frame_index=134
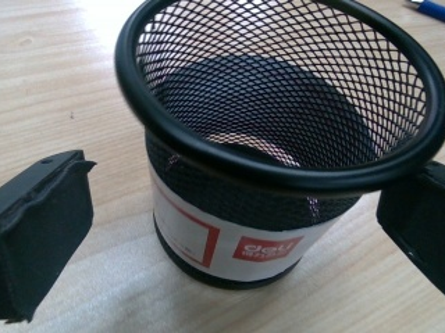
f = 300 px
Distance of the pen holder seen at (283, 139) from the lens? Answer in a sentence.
The photo places the pen holder seen at (283, 139) at a depth of 16.2 cm.
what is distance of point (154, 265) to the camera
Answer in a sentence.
The distance from the camera to point (154, 265) is 14.4 cm.
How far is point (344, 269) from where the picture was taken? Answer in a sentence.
Point (344, 269) has a depth from the camera of 15.3 cm.
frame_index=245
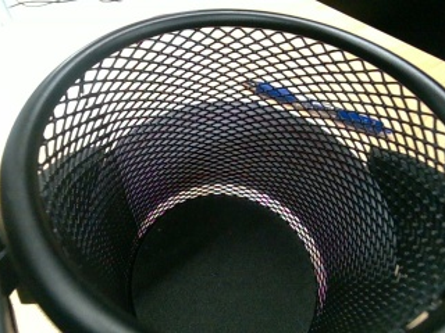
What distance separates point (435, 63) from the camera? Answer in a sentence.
The photo places point (435, 63) at a depth of 37.7 cm.
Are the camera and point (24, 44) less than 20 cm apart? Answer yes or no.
No
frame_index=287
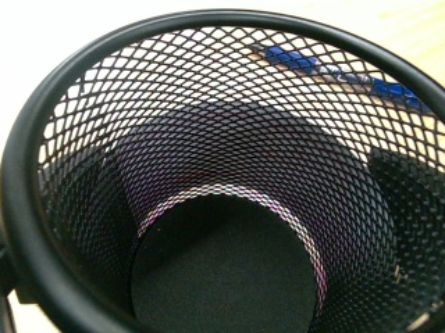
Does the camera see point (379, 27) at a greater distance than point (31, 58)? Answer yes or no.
Yes
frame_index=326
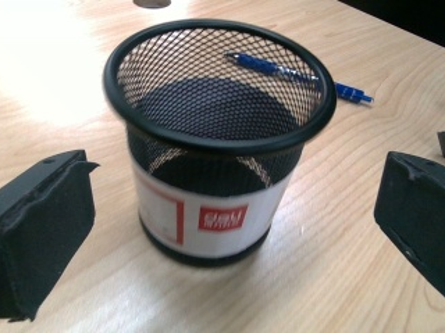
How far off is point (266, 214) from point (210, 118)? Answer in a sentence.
A string stretched from point (210, 118) to point (266, 214) would measure 5.6 cm.
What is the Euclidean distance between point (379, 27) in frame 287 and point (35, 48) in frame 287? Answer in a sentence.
Between point (379, 27) in frame 287 and point (35, 48) in frame 287, the distance is 29.8 cm.
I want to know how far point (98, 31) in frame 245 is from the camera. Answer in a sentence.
The camera's distance to point (98, 31) in frame 245 comes out to 36.1 cm.
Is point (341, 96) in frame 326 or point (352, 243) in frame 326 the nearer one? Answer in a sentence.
Of point (341, 96) in frame 326 and point (352, 243) in frame 326, nearest the camera position is point (352, 243) in frame 326.
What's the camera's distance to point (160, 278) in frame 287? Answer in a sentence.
The photo places point (160, 278) in frame 287 at a depth of 13.2 cm.
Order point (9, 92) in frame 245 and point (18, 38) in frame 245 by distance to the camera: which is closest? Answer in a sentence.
Looking at point (9, 92) in frame 245 and point (18, 38) in frame 245, the camera sits closer to point (9, 92) in frame 245.
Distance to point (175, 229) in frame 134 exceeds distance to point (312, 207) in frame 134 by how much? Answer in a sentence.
From the camera, point (175, 229) in frame 134 is more distant than point (312, 207) in frame 134 by 3.8 cm.
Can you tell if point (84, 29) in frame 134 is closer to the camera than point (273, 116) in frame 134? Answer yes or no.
No
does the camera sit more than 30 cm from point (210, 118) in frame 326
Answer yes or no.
No
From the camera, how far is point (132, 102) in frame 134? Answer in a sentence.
Looking through the camera, point (132, 102) in frame 134 is about 7.1 cm away.
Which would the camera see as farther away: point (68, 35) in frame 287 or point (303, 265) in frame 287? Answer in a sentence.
Comparing point (68, 35) in frame 287 with point (303, 265) in frame 287, the object at greater depth is point (68, 35) in frame 287.
